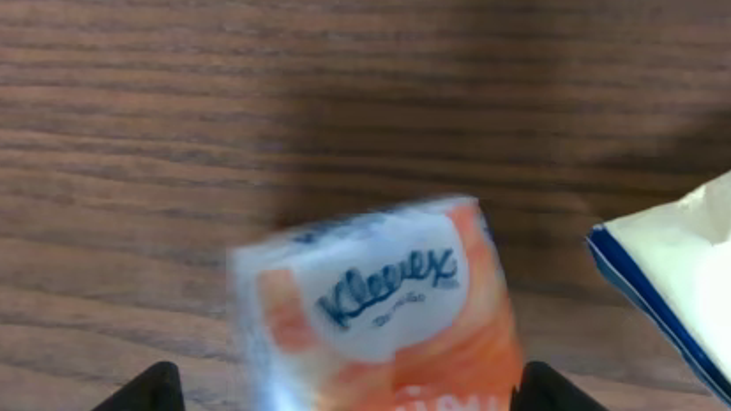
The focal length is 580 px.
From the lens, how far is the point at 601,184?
14.7 centimetres

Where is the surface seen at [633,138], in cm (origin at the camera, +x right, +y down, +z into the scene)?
(6.8, -1.7, 14.8)

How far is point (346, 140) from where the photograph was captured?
149 mm

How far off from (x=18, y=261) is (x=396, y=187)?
0.102 metres

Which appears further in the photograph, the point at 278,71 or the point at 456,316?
the point at 278,71

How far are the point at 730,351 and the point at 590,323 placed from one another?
0.034 meters

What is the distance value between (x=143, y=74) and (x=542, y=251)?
0.114 m

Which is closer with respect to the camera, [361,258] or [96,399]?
[361,258]

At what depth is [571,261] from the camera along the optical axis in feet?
0.480

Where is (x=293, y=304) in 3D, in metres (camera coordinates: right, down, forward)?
(-0.014, 0.019, 0.112)

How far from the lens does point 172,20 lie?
0.152m

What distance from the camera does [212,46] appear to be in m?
0.151

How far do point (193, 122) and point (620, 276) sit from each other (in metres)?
0.110

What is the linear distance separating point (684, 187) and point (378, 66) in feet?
0.273

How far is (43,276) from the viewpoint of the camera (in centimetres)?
14.9

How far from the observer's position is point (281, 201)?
0.149 metres

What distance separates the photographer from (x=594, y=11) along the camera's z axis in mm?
150

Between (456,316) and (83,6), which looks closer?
(456,316)

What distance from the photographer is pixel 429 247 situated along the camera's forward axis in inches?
4.41

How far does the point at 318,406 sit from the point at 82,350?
0.247 feet

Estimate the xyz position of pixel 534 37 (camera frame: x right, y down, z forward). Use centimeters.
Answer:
(4.4, -4.4, 15.0)
